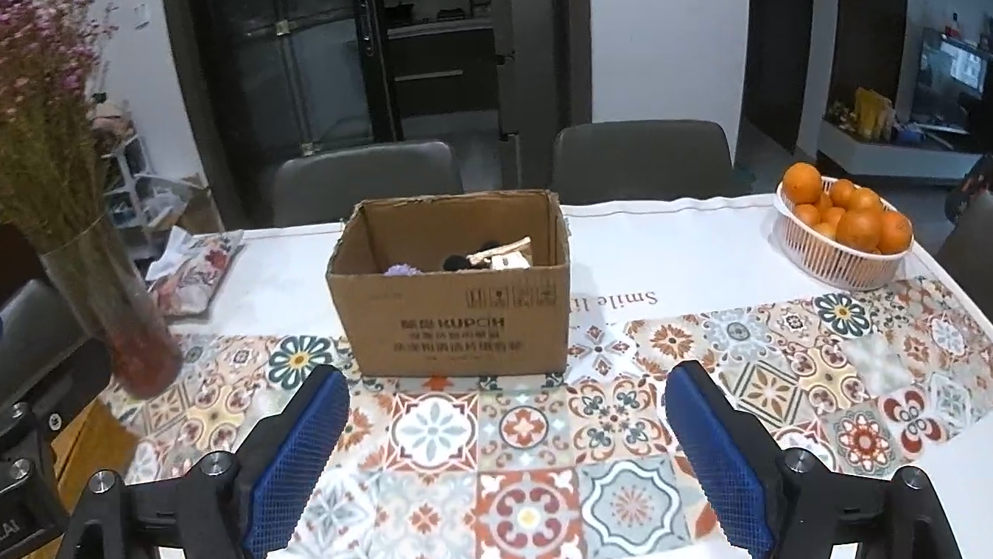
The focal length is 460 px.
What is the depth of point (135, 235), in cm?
150.7
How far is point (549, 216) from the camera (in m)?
0.53
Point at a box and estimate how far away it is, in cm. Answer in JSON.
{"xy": [434, 322], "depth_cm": 44.3}
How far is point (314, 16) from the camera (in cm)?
141.7
